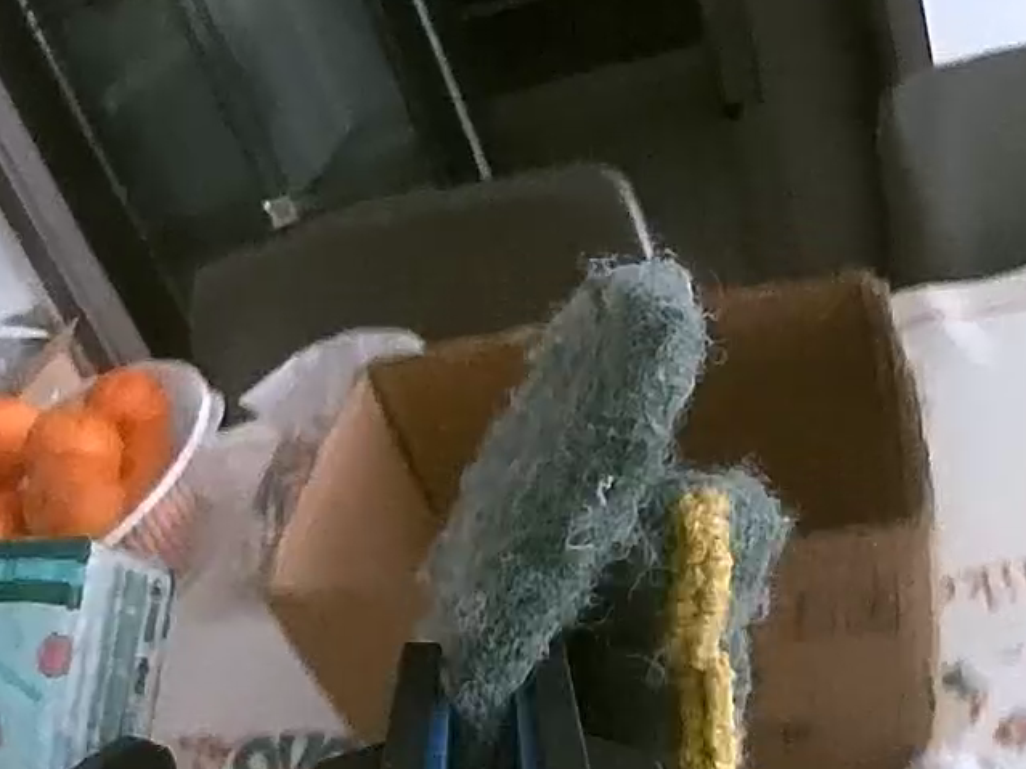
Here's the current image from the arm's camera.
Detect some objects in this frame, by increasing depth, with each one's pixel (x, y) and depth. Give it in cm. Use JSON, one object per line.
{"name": "orange fruit", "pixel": [61, 496], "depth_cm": 56.0}
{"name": "white plastic bag", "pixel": [296, 405], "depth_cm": 58.3}
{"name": "orange fruit", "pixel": [84, 435], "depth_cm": 61.8}
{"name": "orange fruit", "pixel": [150, 451], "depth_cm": 68.4}
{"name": "gray chair", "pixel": [498, 254], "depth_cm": 69.0}
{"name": "orange fruit", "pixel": [134, 398], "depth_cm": 70.8}

